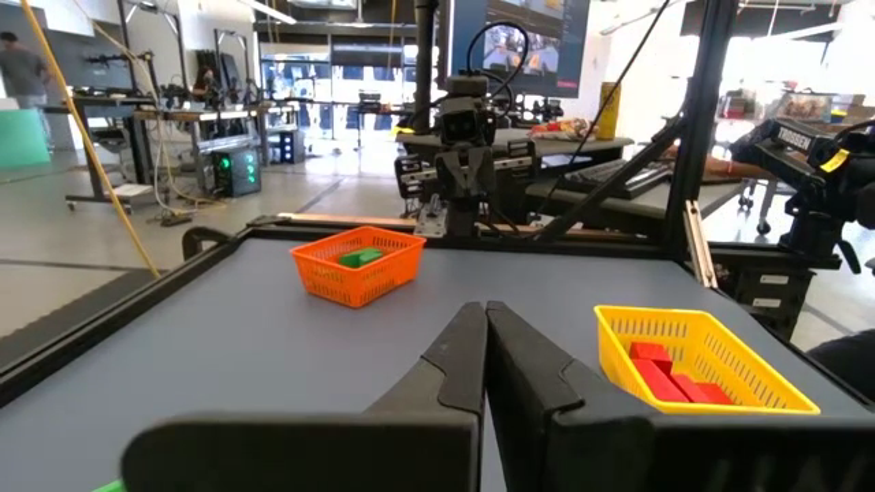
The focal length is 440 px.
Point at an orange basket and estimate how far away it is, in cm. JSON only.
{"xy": [350, 286], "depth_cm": 51.6}
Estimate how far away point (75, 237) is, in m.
3.29
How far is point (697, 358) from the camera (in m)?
0.42
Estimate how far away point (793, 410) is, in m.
0.30
